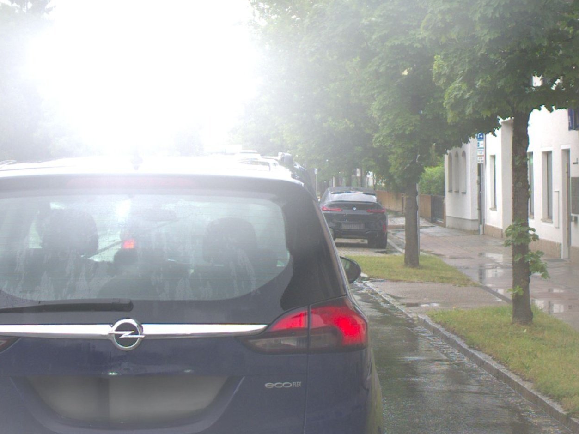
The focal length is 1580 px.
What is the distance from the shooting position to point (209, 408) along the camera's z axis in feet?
16.8

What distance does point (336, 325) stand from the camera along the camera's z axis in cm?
537

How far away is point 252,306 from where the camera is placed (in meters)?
5.31

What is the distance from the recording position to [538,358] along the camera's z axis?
1377 cm

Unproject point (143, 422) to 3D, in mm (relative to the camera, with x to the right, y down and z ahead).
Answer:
(-480, 670, 5195)

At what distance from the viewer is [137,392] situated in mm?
5163

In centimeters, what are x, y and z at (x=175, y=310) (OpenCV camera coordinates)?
(-37, 30, 516)

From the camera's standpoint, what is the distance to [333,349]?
17.2 ft

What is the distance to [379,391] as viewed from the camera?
522cm

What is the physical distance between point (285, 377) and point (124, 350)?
0.53 m

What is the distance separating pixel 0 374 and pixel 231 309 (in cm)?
78

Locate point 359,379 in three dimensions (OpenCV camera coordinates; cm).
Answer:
(23, 54, 529)

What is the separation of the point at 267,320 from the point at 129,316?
45 centimetres

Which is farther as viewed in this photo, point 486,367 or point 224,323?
point 486,367

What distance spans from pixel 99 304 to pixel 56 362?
25 centimetres

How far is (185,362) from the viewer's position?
5.16m

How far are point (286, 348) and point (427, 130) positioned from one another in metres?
22.7

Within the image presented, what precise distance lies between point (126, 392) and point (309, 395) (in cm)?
61

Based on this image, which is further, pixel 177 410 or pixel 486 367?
pixel 486 367

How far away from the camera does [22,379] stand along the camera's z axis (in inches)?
203

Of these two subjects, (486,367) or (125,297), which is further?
(486,367)
